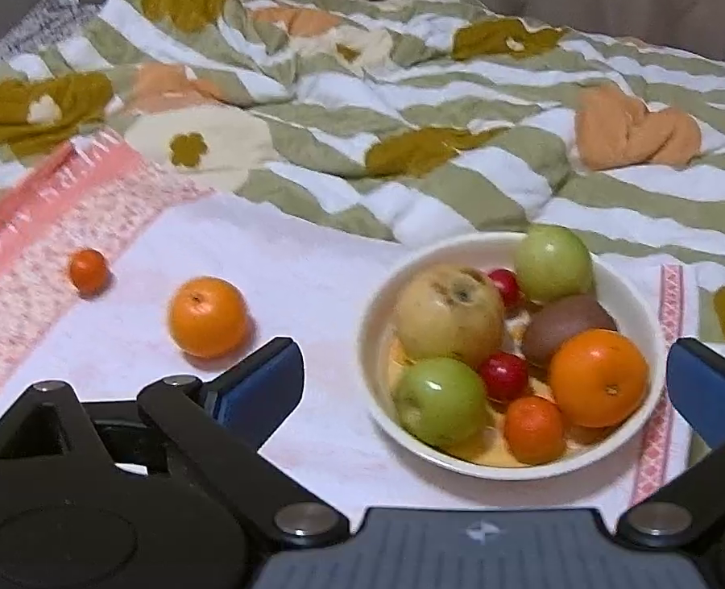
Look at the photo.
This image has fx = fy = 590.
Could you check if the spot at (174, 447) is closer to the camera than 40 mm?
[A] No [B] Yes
A
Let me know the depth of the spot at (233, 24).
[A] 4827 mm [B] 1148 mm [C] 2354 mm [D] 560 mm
B
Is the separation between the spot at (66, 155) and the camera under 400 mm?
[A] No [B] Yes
A
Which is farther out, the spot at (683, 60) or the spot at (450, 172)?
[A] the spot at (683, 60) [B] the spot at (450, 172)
A
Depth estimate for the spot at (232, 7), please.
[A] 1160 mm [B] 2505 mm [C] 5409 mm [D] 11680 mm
A
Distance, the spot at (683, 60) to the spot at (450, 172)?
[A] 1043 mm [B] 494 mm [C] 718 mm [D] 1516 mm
C
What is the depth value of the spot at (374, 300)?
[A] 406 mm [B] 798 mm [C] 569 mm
A
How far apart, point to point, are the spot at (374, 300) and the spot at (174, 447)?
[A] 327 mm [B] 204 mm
A
